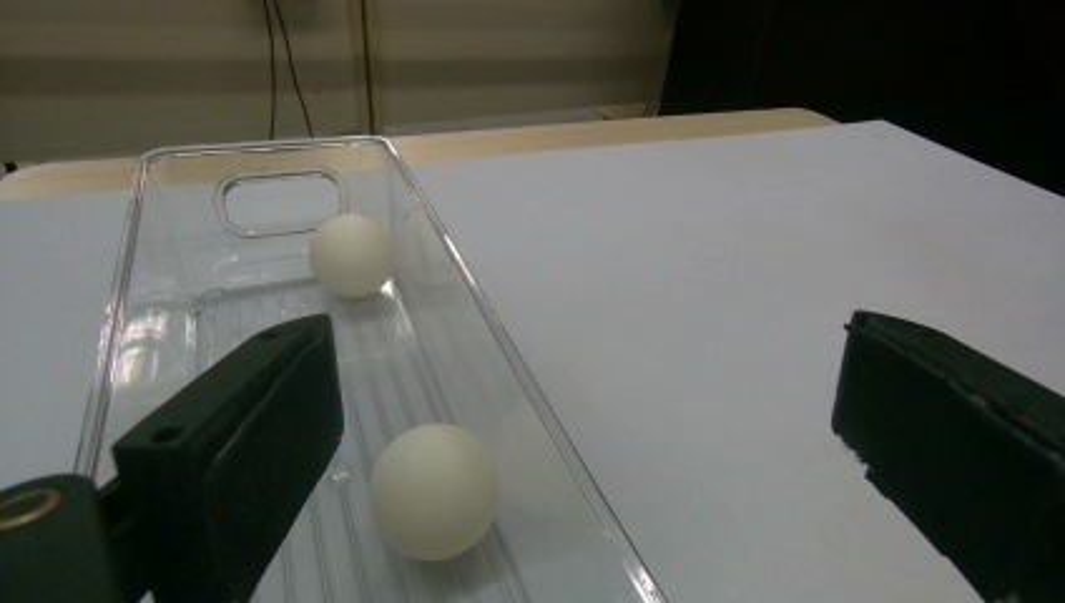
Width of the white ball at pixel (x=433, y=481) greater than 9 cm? No.
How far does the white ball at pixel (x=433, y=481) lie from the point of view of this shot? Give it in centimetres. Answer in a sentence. It's 15.7 cm away.
